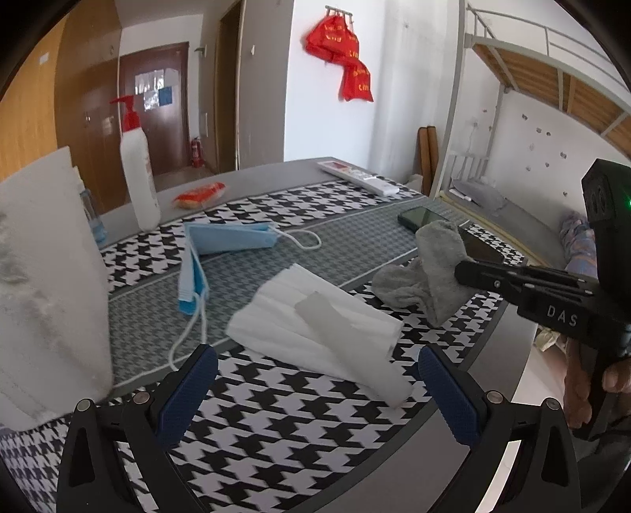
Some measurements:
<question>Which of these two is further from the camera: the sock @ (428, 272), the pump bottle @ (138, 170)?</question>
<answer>the pump bottle</answer>
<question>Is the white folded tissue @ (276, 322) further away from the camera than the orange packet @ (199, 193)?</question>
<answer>no</answer>
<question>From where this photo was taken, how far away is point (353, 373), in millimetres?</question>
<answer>151 mm</answer>
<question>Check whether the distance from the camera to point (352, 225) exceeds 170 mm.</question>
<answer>yes</answer>
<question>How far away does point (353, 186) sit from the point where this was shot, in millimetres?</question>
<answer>432 mm</answer>
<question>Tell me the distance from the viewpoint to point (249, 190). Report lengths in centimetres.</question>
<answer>38.7 cm</answer>
